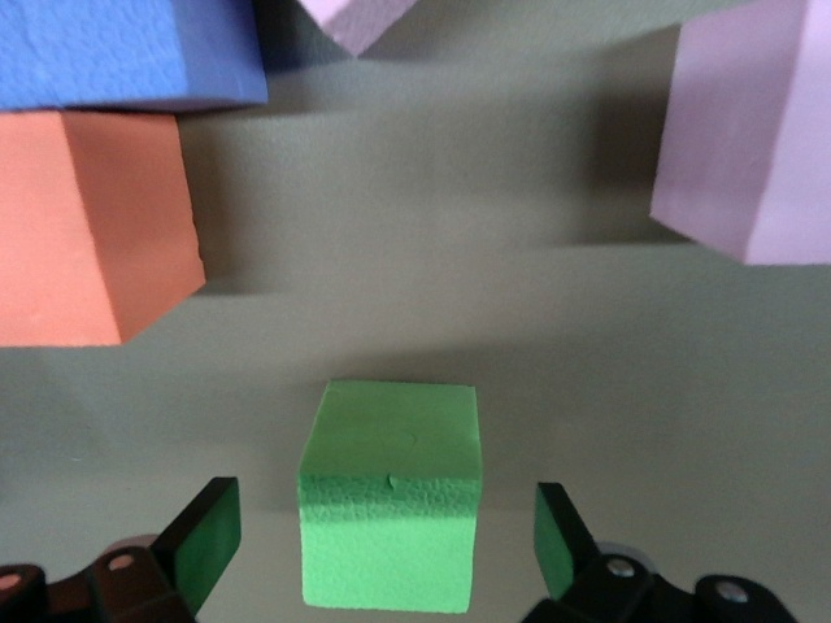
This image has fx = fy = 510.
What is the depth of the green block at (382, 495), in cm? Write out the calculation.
Actual size ≈ 5.8 cm
Endpoints: (298, 492), (480, 500)
Apparent size = √((480 - 298)² + (500 - 492)²) = 182 px
Depth = focal length × actual size / apparent size = 510 × 5.8 / 182 = 16.3 cm
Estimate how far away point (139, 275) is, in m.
0.153
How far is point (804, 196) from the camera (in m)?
0.122
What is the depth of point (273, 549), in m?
0.249
